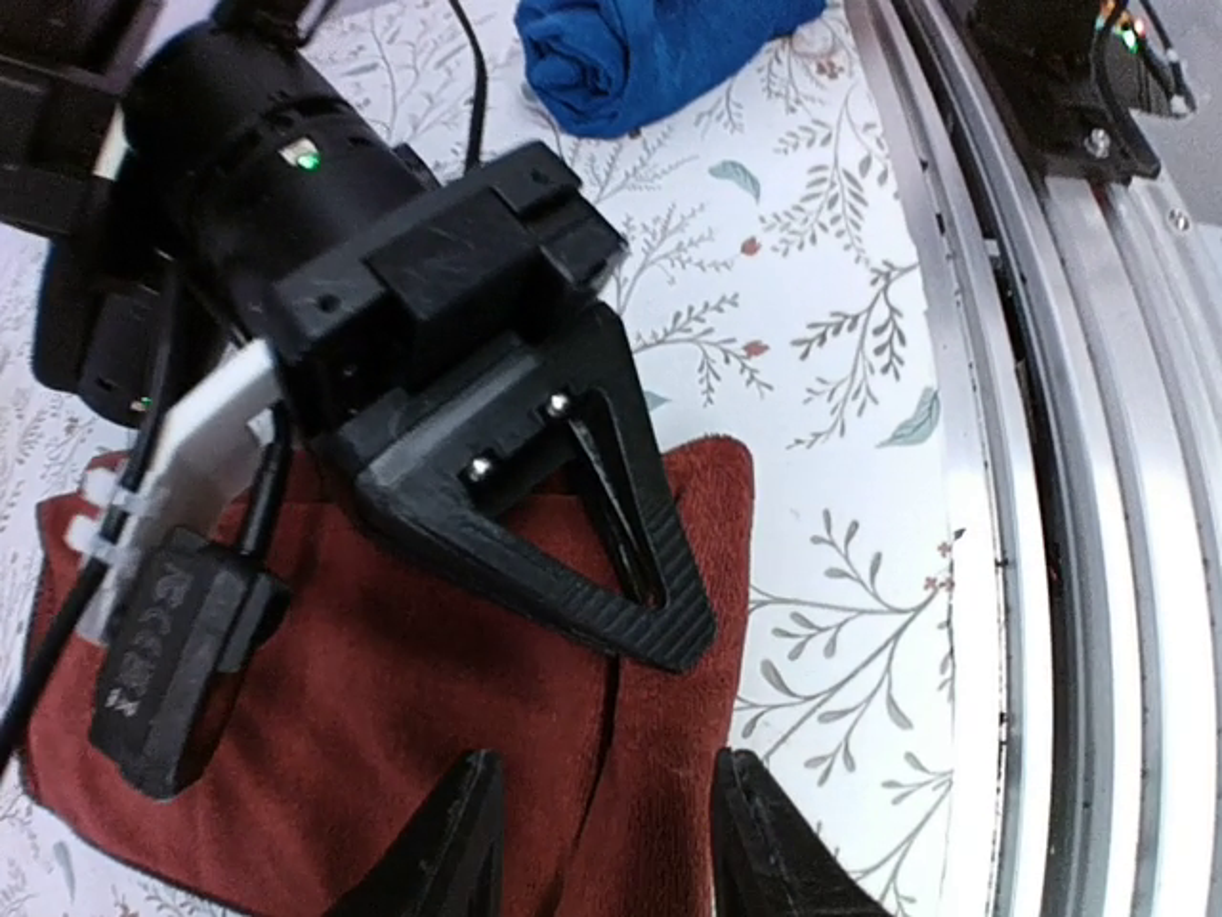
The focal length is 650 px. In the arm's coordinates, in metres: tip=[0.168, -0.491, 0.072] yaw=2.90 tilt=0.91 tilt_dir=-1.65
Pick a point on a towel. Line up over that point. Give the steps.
Towel: pixel (613, 65)
Spot straight below the gripper: (651, 768)
Offset right in the picture ≈ -0.004 m
Offset up in the picture ≈ 0.243 m
Picture right, in the arm's axes = (cos(yaw), sin(yaw)) = (cos(2.90), sin(2.90)) = (-0.971, 0.239)
Picture up, in the arm's axes = (-sin(yaw), cos(yaw)) = (-0.239, -0.971)
Move = offset right × picture right + offset up × picture up = -0.004 × (-0.971, 0.239) + 0.243 × (-0.239, -0.971) = (-0.054, -0.237) m
New position = tip + move = (0.168, -0.491) + (-0.054, -0.237) = (0.114, -0.728) m
Distance to move = √((-0.054)² + (-0.237)²) = 0.243 m
Lined up already (within 0.02 m)? 0.243 ≥ 0.02, so no
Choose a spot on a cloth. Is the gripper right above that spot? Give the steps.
Cloth: pixel (392, 673)
Spot straight below the gripper: (651, 768)
Offset right in the picture ≈ -0.073 m
Offset up in the picture ≈ 0.022 m
Picture right, in the arm's axes = (cos(yaw), sin(yaw)) = (cos(2.90), sin(2.90)) = (-0.971, 0.239)
Picture up, in the arm's axes = (-sin(yaw), cos(yaw)) = (-0.239, -0.971)
Move = offset right × picture right + offset up × picture up = -0.073 × (-0.971, 0.239) + 0.022 × (-0.239, -0.971) = (0.066, -0.039) m
New position = tip + move = (0.168, -0.491) + (0.066, -0.039) = (0.234, -0.530) m
Distance to move = √(0.066² + (-0.039)²) = 0.077 m
Lined up (within 0.02 m)? 0.077 ≥ 0.02, so no
